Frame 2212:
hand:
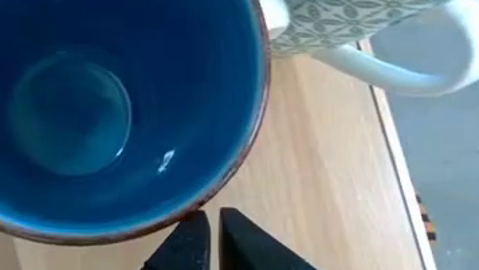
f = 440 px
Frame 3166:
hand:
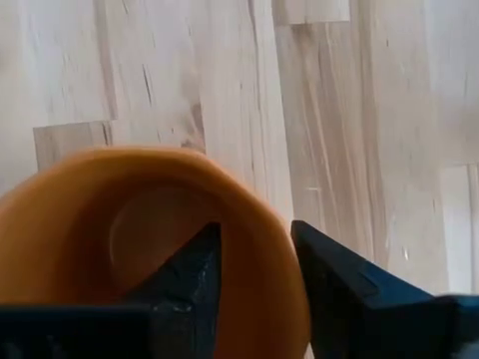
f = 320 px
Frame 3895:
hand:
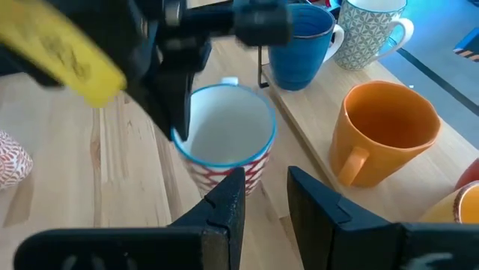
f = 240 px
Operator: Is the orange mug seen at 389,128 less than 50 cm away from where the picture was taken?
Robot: yes
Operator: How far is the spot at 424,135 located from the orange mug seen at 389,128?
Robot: 4.9 cm
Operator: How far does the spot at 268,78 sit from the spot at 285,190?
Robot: 18.6 cm
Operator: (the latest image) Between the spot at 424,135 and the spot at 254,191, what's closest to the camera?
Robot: the spot at 424,135
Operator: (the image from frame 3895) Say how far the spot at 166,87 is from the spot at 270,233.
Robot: 22.7 cm
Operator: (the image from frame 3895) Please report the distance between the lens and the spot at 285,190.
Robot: 33.7 cm
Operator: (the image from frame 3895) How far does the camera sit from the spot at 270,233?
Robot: 30.6 cm
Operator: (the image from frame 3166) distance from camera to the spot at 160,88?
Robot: 17.0 cm
